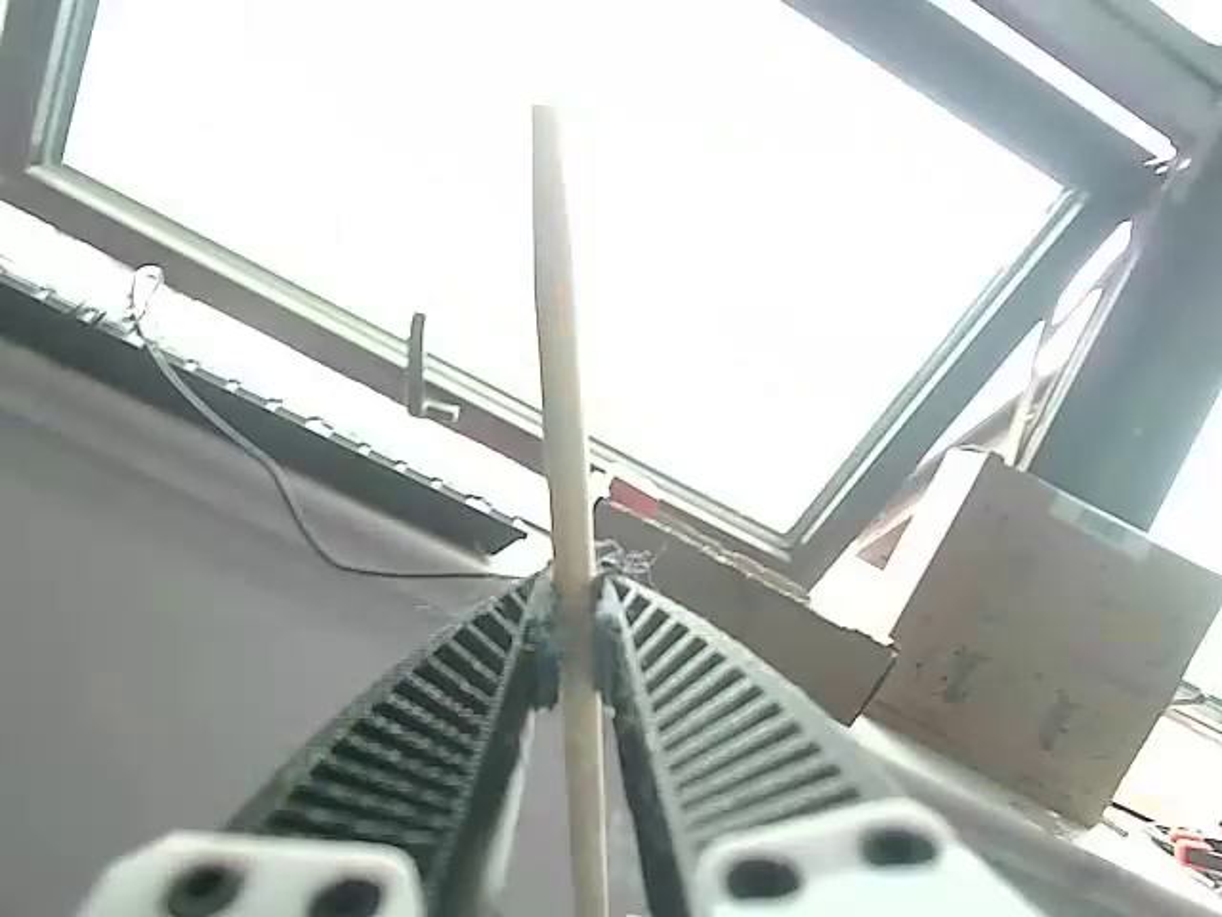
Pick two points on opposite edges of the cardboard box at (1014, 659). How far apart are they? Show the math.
True span ≈ 17.5 cm
Edges: (961, 762), (1093, 510)
Span in pixels = sqrt((1093 - 961)^2 + (762 - 510)^2) = 284 px
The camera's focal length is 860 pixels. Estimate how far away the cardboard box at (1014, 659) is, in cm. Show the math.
Distance from the camera = focal length * true span / span in pixels = 860 * 17.5 / 284 = 53.0 cm
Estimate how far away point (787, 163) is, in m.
0.715
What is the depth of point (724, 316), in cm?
76.8
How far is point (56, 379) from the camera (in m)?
0.396
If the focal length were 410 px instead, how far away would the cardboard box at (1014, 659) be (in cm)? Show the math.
Distance from the camera = focal length * true span / span in pixels = 410 * 17.5 / 284 = 25.3 cm
